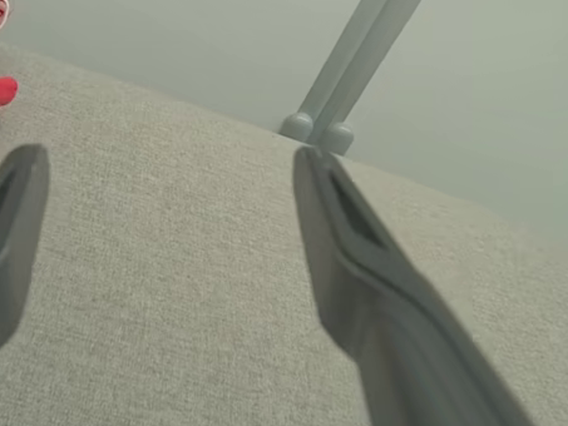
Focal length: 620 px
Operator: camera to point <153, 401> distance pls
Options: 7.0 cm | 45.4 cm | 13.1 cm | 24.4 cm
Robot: 24.4 cm
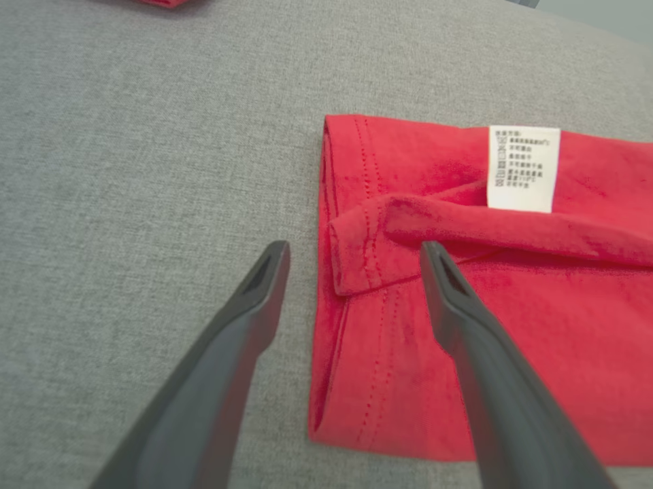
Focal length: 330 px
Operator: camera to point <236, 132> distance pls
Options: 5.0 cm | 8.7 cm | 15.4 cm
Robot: 15.4 cm
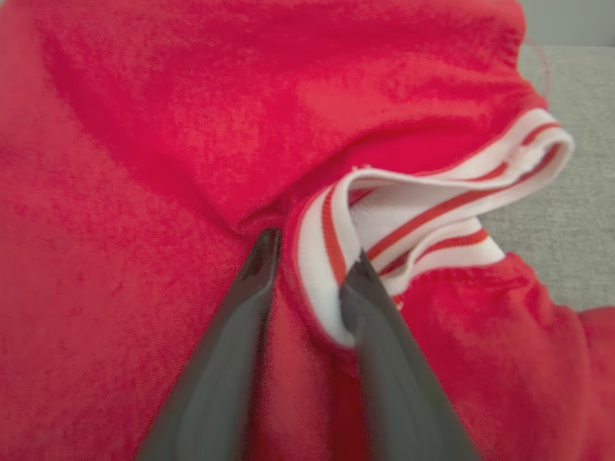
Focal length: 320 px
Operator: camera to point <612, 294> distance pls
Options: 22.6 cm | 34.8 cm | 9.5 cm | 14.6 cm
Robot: 9.5 cm
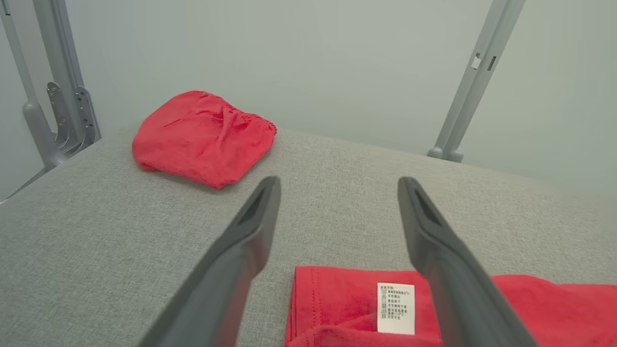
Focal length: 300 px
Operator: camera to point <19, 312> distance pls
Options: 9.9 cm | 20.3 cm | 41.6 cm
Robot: 20.3 cm
